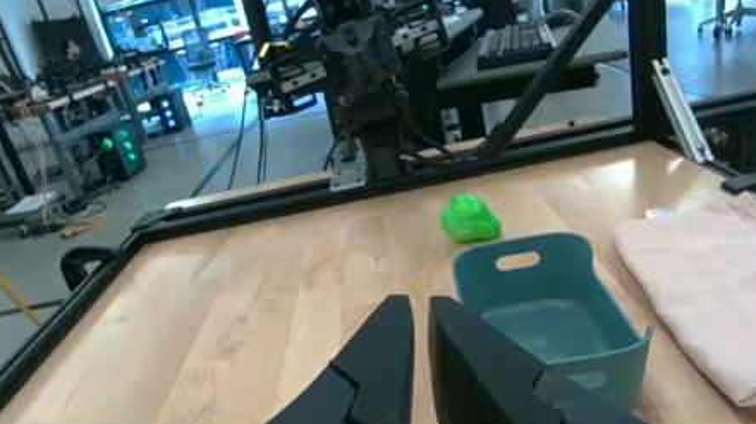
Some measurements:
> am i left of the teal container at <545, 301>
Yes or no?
yes
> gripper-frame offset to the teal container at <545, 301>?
right 12.5 cm, down 14.9 cm and forward 29.7 cm
